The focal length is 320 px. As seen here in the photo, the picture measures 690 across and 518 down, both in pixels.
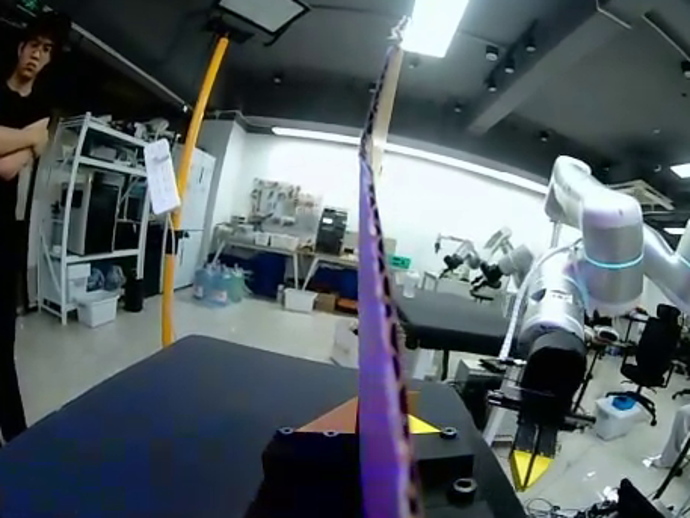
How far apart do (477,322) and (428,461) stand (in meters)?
1.58

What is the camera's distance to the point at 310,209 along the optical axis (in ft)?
16.12

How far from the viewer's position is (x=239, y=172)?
5006 millimetres

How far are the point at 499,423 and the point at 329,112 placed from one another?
446.9cm

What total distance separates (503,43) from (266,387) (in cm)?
356.5

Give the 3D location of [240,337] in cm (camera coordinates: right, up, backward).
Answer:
(-97.3, -70.9, -277.9)

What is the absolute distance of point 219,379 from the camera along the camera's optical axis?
1.804 ft

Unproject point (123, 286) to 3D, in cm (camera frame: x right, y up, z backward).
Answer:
(-232.9, -22.9, -274.3)

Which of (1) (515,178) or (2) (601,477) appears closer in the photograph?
(2) (601,477)

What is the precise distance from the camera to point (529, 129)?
4.01m

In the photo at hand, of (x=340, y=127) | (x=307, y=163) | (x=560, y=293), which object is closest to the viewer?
(x=560, y=293)

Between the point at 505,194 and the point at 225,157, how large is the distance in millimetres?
4474

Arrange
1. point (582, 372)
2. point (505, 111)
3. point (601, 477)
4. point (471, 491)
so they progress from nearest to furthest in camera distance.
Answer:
1. point (471, 491)
2. point (582, 372)
3. point (601, 477)
4. point (505, 111)

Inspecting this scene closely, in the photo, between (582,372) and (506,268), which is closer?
(582,372)

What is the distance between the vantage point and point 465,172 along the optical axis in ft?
15.72

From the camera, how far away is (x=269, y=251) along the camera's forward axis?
447.4cm

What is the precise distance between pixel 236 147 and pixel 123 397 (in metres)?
4.96

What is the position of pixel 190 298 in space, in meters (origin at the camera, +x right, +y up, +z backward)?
(-1.938, -0.457, -3.653)

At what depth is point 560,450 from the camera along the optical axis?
4.644ft

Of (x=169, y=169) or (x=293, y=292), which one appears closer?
(x=169, y=169)

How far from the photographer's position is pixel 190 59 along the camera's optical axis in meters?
3.10

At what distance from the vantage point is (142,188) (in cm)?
309.9

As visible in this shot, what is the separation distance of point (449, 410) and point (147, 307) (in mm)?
3391
